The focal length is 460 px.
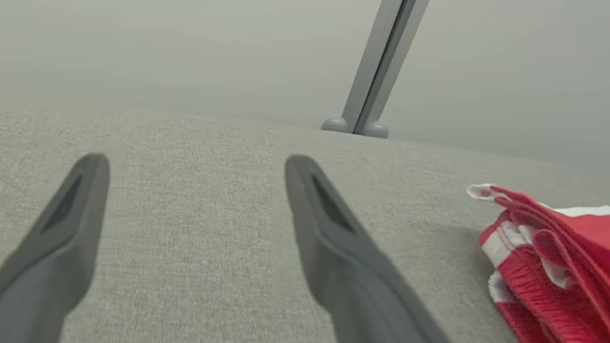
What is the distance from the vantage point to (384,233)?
1.050 ft

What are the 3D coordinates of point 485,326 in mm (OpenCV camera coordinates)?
(94, 83, 275)

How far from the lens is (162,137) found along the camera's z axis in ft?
1.192

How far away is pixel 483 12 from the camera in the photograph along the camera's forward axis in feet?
2.306

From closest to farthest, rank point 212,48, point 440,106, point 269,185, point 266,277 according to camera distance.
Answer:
point 266,277
point 269,185
point 212,48
point 440,106

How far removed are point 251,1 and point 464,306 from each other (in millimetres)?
492

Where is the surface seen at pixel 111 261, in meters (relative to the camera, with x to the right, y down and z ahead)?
(-0.104, 0.049, 0.238)

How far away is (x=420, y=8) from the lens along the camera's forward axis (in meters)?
0.682

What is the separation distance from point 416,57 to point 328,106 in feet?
0.485

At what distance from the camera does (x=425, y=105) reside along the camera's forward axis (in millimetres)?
780

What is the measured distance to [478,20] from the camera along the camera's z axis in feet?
2.324

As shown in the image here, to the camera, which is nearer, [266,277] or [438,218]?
[266,277]

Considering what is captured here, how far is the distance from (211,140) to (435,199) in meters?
0.179

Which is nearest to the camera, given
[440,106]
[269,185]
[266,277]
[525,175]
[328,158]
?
[266,277]

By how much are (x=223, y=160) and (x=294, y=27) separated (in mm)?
370

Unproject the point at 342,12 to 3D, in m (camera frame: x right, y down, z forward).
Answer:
(0.052, -0.226, 0.662)

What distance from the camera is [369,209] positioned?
34.1 centimetres

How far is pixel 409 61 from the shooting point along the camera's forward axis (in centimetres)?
73.1

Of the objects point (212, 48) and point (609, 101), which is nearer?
point (212, 48)

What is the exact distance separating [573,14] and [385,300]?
0.789 meters

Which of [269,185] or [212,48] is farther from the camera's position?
[212,48]

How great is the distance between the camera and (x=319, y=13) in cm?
65.6

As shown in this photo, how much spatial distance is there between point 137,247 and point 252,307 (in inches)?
2.85
